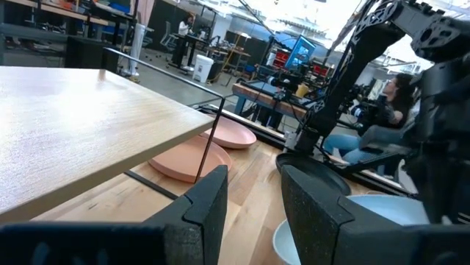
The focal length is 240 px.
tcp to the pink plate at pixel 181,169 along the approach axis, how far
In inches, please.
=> roughly 12.2 inches
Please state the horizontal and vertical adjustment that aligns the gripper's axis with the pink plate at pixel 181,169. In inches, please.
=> left 4.6 inches, then down 6.5 inches
